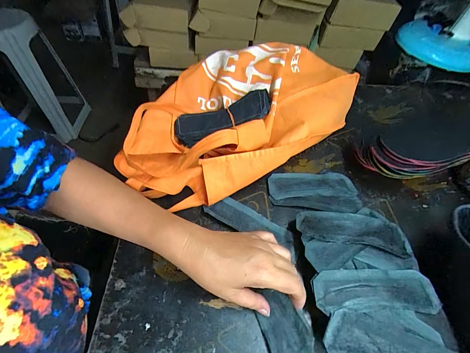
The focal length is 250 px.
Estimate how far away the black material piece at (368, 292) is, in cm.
30.2
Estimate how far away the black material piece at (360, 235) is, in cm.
35.2
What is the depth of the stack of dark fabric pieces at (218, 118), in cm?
42.1
